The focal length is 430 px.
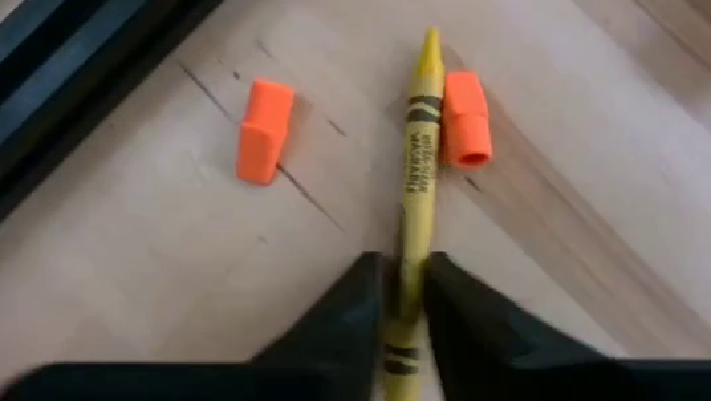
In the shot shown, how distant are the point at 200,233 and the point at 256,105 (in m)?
0.033

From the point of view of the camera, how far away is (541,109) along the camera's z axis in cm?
10.0

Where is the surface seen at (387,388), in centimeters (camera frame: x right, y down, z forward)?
(0.7, 4.1, 9.4)

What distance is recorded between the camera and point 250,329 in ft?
0.335

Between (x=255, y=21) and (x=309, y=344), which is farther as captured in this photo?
(x=255, y=21)

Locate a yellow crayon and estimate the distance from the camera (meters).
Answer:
(414, 173), 0.093 meters

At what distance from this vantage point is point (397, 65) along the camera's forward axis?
0.332 ft

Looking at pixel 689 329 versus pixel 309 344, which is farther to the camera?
pixel 689 329

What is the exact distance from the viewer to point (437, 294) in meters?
0.089

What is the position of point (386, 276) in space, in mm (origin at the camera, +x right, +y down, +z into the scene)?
(7, 18, 99)

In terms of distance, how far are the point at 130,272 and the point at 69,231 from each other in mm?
18

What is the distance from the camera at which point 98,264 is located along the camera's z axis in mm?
103

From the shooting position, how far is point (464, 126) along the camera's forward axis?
0.091 m

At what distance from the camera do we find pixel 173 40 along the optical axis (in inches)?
3.97

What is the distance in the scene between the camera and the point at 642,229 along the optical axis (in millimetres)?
99

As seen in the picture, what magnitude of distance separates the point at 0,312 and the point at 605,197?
14.7 centimetres

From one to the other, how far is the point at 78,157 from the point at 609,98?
127 mm
